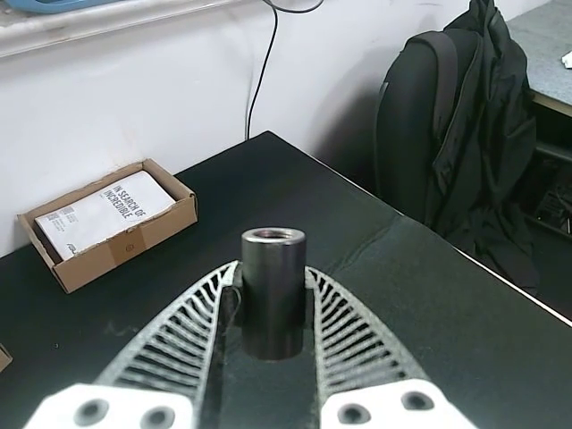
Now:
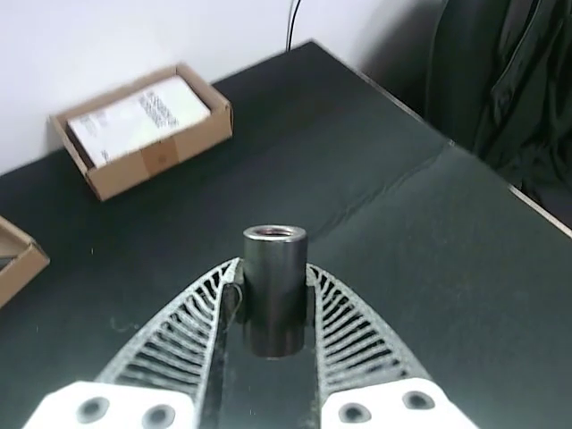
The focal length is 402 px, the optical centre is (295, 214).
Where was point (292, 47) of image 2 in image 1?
[251, 137]
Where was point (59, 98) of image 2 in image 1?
[28, 198]
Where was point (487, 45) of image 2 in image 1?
[422, 127]
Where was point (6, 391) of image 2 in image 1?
out of view
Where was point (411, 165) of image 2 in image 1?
[366, 237]
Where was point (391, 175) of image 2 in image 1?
[348, 247]
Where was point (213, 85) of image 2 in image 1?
[175, 176]
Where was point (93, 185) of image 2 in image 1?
[59, 278]
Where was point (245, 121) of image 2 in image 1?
[209, 207]
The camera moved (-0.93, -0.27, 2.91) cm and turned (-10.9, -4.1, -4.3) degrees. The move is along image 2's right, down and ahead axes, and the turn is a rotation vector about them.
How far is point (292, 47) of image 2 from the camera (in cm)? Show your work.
Same point in image 1: (251, 137)
Lens distortion: small
Corrected for the turn = (251, 137) rotated by (10.9, 4.1, 4.3) degrees = (287, 52)
Disparity in x = 287 - 292 = -5 px, too small to triangulate
Depth by eye ≈ 66.7 cm
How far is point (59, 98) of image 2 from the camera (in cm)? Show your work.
Same point in image 1: (28, 198)
Lens distortion: small
Corrected for the turn = (28, 198) rotated by (10.9, 4.1, 4.3) degrees = (65, 103)
Disparity in x = 65 - 59 = 6 px, too small to triangulate
Depth by eye ≈ 47.7 cm
